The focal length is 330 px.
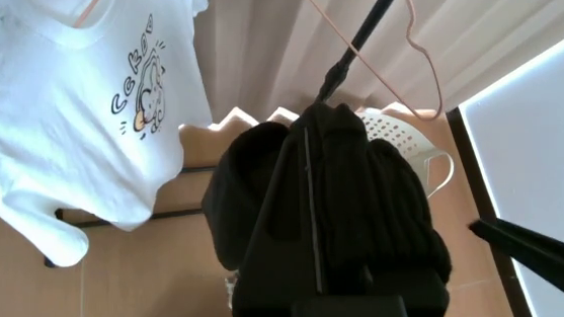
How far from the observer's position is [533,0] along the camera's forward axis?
2.958 ft

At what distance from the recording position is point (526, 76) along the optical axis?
1278 mm

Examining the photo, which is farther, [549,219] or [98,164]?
[549,219]

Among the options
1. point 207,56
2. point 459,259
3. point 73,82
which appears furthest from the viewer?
point 459,259

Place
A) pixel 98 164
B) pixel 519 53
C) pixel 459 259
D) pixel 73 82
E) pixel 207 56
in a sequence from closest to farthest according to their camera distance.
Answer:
pixel 73 82 < pixel 98 164 < pixel 207 56 < pixel 519 53 < pixel 459 259

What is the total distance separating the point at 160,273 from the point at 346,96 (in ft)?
3.235

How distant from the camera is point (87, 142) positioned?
0.438m

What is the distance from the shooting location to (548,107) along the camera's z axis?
1.204m

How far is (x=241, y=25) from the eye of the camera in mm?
870

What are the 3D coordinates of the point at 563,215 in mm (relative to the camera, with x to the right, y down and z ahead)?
(1041, 211, 1179)

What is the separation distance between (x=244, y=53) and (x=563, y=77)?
1.136m

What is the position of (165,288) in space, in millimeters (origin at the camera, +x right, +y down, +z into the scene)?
(-405, 452, 1179)

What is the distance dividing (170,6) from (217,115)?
795 mm

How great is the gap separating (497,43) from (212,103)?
3.344 feet

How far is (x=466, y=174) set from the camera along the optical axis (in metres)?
1.623

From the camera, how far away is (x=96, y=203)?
1.502 ft

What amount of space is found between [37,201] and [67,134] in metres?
0.079

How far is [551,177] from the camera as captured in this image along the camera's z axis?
1.213 m

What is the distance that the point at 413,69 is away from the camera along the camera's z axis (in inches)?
47.65

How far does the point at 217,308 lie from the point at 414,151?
934 millimetres

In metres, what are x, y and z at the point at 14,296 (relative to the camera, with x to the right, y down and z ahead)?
(-0.846, 0.437, 1.087)

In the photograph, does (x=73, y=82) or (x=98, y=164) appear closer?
(x=73, y=82)
